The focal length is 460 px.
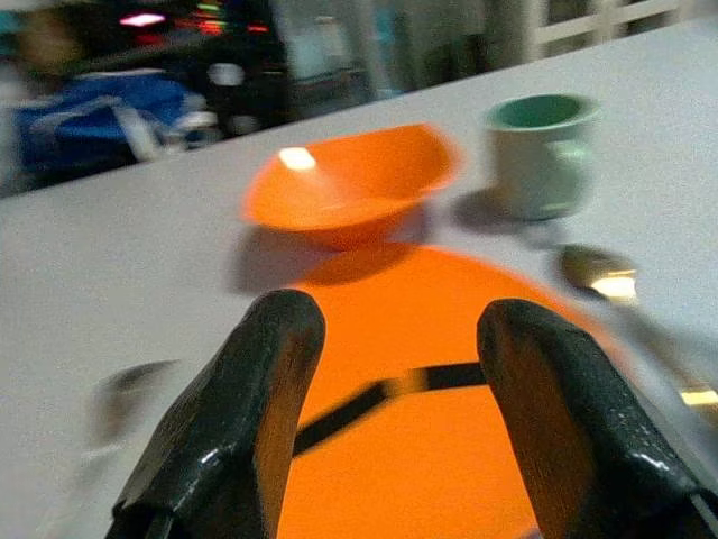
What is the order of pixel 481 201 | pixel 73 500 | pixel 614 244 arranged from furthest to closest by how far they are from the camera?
pixel 481 201, pixel 614 244, pixel 73 500

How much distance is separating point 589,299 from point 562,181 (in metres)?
0.103

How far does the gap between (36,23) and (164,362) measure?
102.0cm

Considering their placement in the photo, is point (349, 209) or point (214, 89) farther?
point (214, 89)

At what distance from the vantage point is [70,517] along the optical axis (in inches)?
9.76

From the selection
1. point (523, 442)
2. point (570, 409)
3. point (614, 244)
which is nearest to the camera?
point (570, 409)

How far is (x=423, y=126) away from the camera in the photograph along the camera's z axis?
433 millimetres

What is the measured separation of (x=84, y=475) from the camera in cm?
26.7

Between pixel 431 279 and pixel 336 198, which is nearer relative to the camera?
pixel 431 279

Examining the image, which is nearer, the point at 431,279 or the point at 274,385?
the point at 274,385

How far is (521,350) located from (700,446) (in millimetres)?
182

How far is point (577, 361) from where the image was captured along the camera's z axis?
7.0 centimetres

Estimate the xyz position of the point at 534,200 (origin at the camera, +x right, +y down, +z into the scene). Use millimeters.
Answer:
(137, -55, 363)

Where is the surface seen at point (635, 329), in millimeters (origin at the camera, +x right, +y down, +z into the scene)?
(158, 35, 264)

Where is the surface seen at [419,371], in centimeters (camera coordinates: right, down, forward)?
(3.3, 5.9, 26.7)

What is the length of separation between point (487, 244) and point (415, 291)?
8.1cm

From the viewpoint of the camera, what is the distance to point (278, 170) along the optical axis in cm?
45.2

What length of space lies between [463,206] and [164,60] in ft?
2.643

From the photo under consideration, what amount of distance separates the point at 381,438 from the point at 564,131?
0.247 metres

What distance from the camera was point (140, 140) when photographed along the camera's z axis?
0.791 meters

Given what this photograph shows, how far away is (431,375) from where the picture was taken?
26.3 cm

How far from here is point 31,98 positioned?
3.109ft

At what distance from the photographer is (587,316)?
0.279 meters
